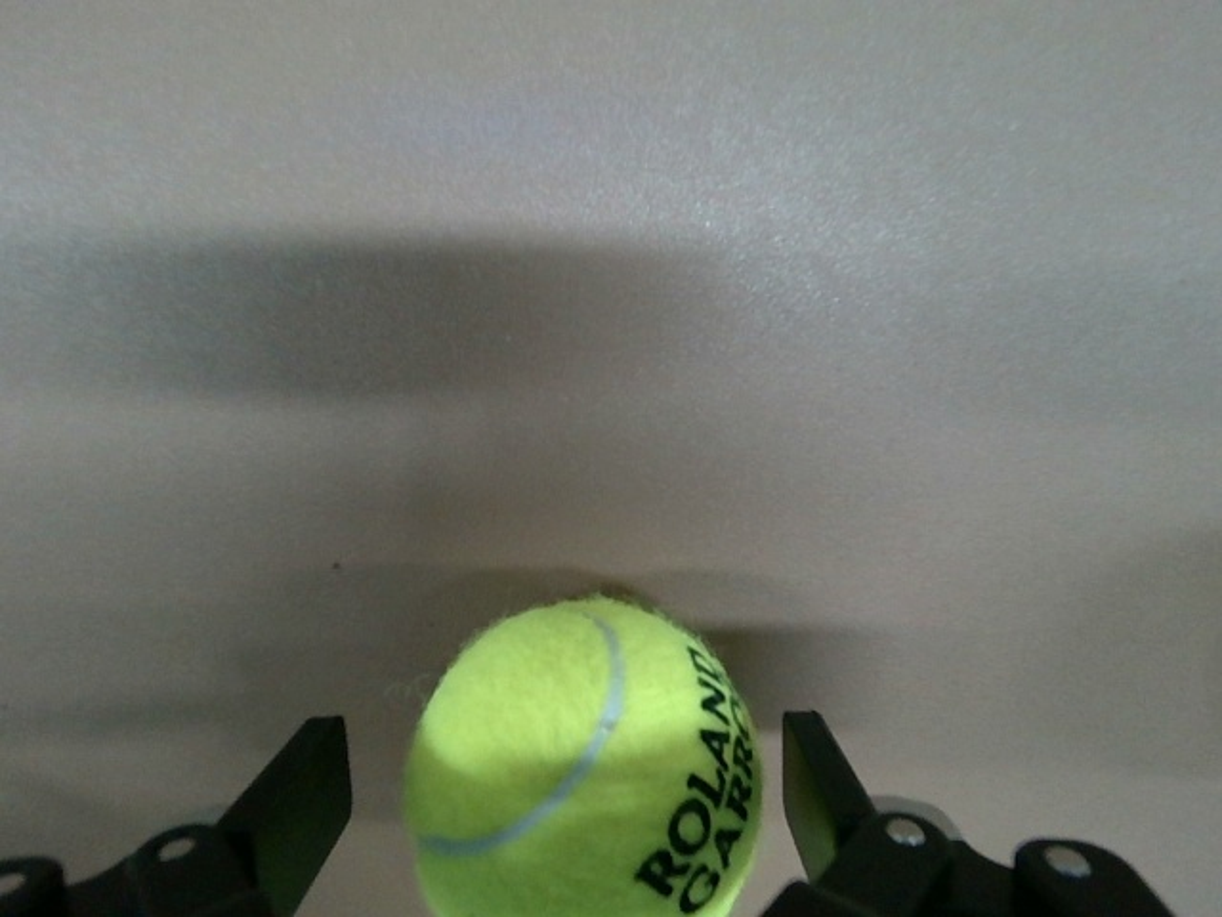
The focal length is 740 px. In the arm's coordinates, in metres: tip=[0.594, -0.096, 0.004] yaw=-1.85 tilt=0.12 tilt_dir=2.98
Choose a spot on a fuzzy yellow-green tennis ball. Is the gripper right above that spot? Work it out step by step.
Fuzzy yellow-green tennis ball: pixel (583, 763)
Where the gripper would land: (568, 711)
Error right in the picture ≈ 0.005 m
Error up in the picture ≈ 0.025 m, after correcting for the viewing angle (in raw pixels, the point is below the landing spot)
Picture right, in the arm's axes = (cos(yaw), sin(yaw)) = (cos(-1.85), sin(-1.85)) = (-0.276, -0.961)
Picture up, in the arm's axes = (-sin(yaw), cos(yaw)) = (0.961, -0.276)
Move = error right × picture right + error up × picture up = 0.005 × (-0.276, -0.961) + 0.025 × (0.961, -0.276) = (0.023, -0.012) m
Target = tip + move = (0.594, -0.096) + (0.023, -0.012) = (0.617, -0.108) m
Distance to move = √(0.023² + (-0.012)²) = 0.026 m
Lined up (within 0.02 m)? 0.026 ≥ 0.02, so no
